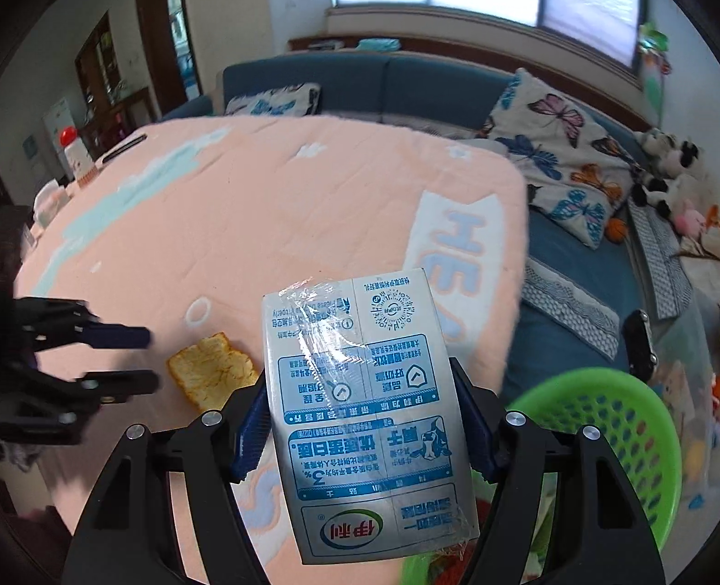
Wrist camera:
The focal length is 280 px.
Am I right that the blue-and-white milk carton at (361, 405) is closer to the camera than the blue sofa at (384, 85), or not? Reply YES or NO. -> YES.
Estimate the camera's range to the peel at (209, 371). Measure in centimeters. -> The depth is 16.7 cm.
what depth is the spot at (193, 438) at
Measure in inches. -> Looks like 2.4 in.
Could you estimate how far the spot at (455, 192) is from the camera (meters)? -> Close to 0.295 m.
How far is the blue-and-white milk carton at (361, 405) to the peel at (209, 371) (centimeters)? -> 13.2 cm or so.
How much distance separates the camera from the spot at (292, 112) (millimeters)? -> Maybe 1043 mm.
